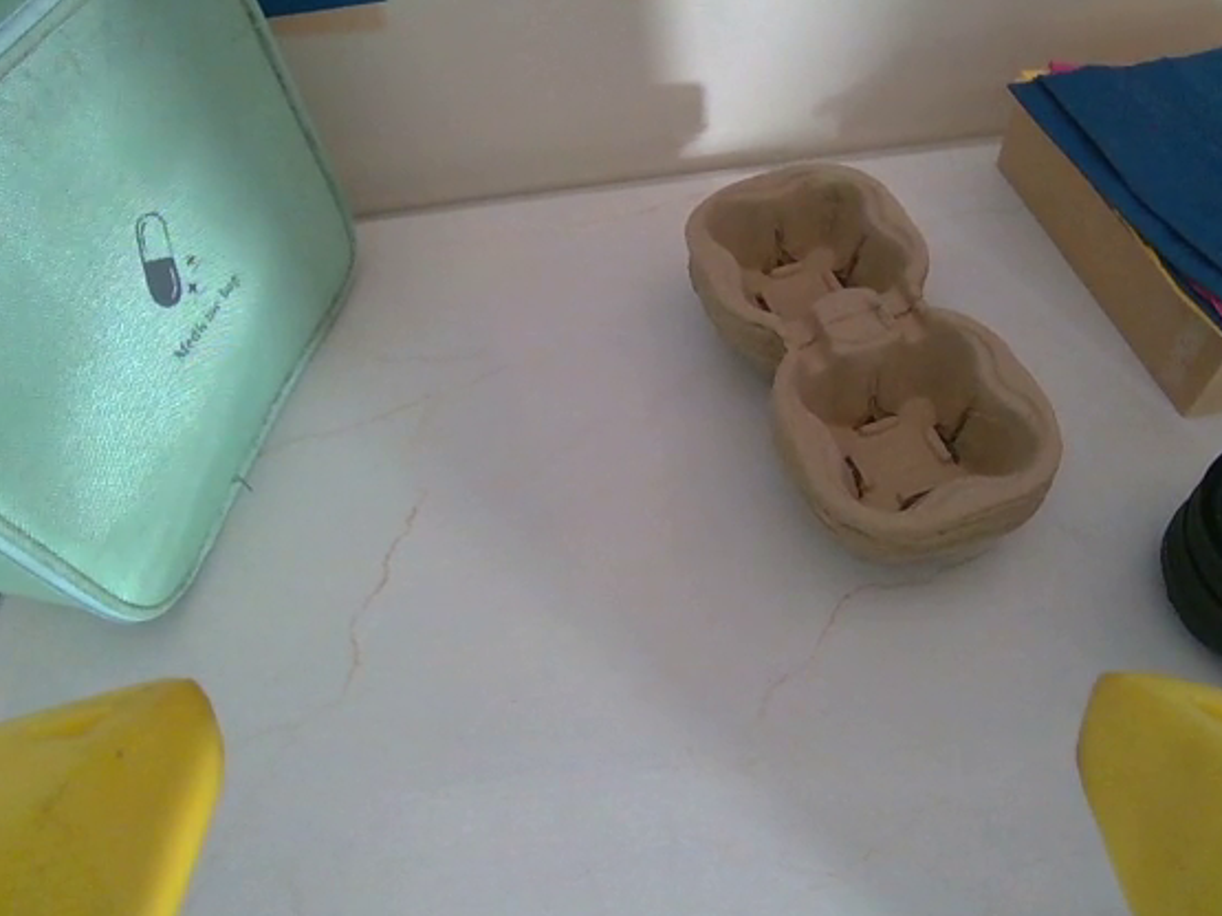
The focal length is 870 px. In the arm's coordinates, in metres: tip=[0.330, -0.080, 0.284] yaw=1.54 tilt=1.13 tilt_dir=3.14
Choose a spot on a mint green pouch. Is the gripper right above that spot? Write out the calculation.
Mint green pouch: pixel (142, 247)
Where the gripper would land: below the picture
Error right in the picture ~ -0.214 m
Error up in the picture ~ 0.242 m
Picture right, in the arm's axes = (cos(yaw), sin(yaw)) = (cos(1.54), sin(1.54)) = (0.031, 1.000)
Picture up, in the arm's axes = (-sin(yaw), cos(yaw)) = (-1.000, 0.031)
Move = error right * picture right + error up * picture up = -0.214 * (0.031, 1.000) + 0.242 * (-1.000, 0.031) = (-0.249, -0.206) m
New position = tip + move = (0.330, -0.080) + (-0.249, -0.206) = (0.081, -0.286) m
Length of the move = sqrt((-0.249)**2 + (-0.206)**2) = 0.323 m
Lined up (within 0.02 m)? 0.323 >= 0.02, so no
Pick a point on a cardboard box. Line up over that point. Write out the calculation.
Cardboard box: pixel (1205, 368)
Where the gripper would land: below the picture
Error right in the picture ~ 0.247 m
Error up in the picture ~ 0.228 m
Picture right, in the arm's axes = (cos(yaw), sin(yaw)) = (cos(1.54), sin(1.54)) = (0.031, 1.000)
Picture up, in the arm's axes = (-sin(yaw), cos(yaw)) = (-1.000, 0.031)
Move = error right * picture right + error up * picture up = 0.247 * (0.031, 1.000) + 0.228 * (-1.000, 0.031) = (-0.220, 0.254) m
New position = tip + move = (0.330, -0.080) + (-0.220, 0.254) = (0.110, 0.174) m
Length of the move = sqrt((-0.220)**2 + 0.254**2) = 0.336 m
Lined up to begin with (within 0.02 m)? 0.336 >= 0.02, so no
